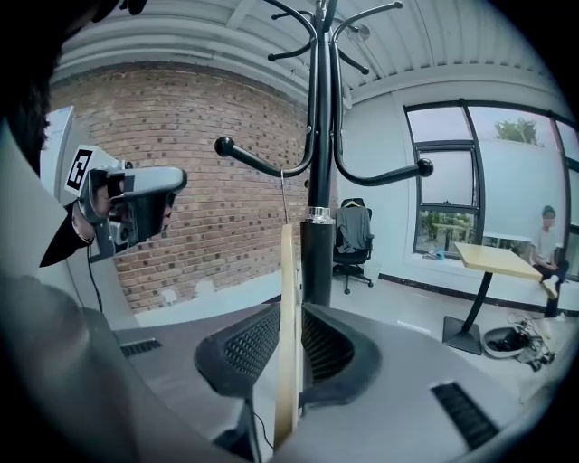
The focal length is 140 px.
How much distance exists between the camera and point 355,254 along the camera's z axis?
1.703 meters

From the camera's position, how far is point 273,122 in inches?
48.89

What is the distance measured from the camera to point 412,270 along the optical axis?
1.465 metres

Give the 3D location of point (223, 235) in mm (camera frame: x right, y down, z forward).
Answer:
(-578, 26, 1097)

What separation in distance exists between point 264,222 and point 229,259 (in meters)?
0.496

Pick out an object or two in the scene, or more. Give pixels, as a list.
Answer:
- hanger [287,325]

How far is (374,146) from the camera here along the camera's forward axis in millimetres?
1579

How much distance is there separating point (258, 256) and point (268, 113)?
153.0 cm

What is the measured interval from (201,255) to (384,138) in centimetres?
255.3

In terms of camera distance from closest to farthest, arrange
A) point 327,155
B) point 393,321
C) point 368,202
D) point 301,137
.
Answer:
point 327,155 → point 393,321 → point 301,137 → point 368,202

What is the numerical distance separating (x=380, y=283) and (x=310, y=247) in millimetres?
2077

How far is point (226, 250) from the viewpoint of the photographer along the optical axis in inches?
44.52

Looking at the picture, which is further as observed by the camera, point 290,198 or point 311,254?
point 290,198

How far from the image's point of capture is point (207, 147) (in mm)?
910

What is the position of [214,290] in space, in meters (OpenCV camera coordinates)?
(-0.680, 0.523, 1.081)

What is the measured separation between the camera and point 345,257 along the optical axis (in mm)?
1696

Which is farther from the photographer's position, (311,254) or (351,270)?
(351,270)

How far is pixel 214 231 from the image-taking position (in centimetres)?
104.9
